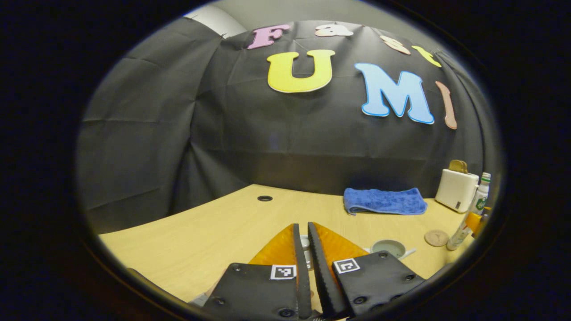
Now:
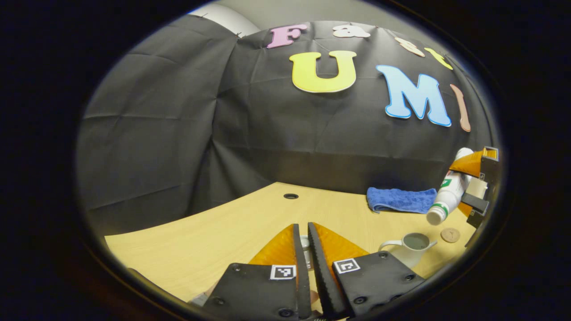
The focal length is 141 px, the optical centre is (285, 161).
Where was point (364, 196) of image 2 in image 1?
[341, 197]
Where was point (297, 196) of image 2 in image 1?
[271, 198]
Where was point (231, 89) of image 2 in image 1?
[209, 91]
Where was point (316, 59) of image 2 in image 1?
[294, 58]
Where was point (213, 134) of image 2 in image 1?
[191, 137]
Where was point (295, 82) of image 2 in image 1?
[270, 82]
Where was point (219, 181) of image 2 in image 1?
[198, 184]
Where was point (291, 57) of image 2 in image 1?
[268, 57]
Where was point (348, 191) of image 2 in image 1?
[324, 192]
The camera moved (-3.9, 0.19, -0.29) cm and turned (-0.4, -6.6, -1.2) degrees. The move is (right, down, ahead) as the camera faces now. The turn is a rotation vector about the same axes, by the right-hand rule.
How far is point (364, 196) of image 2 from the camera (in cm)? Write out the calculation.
Match in image 1: (341, 197)
Lens distortion: too large to triangulate
Estimated depth ≈ 50.9 cm
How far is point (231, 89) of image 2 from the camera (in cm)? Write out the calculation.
Match in image 1: (209, 91)
Lens distortion: too large to triangulate
Estimated depth ≈ 67.7 cm
